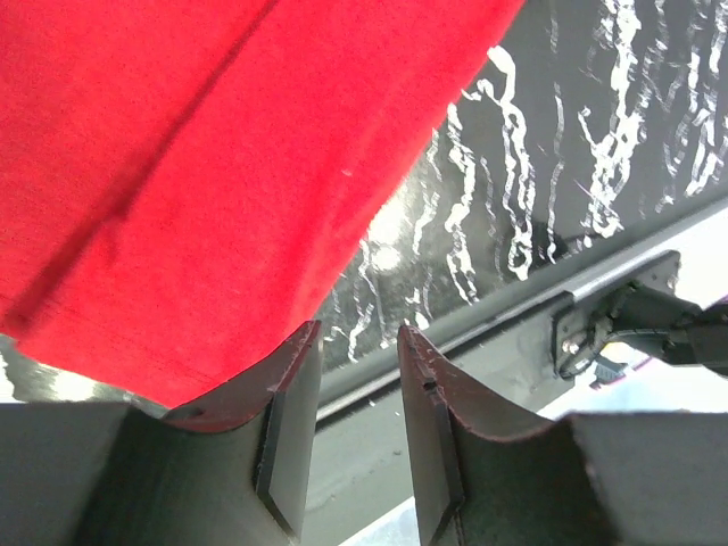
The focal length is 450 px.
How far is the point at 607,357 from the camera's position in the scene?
47.8 cm

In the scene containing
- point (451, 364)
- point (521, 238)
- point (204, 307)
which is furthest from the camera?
point (521, 238)

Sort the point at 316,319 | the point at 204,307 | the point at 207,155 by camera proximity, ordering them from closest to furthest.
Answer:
the point at 207,155 < the point at 204,307 < the point at 316,319

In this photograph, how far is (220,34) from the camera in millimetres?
206

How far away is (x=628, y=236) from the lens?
0.44m

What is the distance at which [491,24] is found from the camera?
276 mm

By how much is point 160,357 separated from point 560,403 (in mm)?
398

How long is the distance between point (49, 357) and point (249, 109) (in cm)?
15.4

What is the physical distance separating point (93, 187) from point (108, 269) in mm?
39

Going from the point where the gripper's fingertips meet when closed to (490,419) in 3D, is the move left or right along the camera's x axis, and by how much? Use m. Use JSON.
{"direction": "right", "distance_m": 0.022}

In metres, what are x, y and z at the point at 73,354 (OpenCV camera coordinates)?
(-0.143, 0.038, 0.214)

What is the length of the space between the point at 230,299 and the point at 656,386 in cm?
57.8

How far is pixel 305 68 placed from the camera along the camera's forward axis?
0.23 meters

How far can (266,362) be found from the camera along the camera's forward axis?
0.10 m

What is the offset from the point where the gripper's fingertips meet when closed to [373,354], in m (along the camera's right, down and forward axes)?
(0.008, 0.036, 0.172)

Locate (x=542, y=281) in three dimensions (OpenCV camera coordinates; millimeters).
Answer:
(159, 4, 400)

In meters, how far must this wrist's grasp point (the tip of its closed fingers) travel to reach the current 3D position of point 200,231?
0.12

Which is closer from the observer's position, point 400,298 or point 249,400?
point 249,400

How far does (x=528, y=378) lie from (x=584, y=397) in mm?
117

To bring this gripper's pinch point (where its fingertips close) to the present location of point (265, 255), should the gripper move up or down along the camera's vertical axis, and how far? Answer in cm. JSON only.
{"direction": "up", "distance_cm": 3.2}

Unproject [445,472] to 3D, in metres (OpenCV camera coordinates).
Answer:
(0.013, 0.033, 0.074)

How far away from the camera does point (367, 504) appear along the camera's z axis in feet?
1.19

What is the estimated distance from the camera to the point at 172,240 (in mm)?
224

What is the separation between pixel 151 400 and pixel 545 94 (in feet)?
1.10

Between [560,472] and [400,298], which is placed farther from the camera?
[400,298]

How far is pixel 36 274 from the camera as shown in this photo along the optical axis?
0.654ft
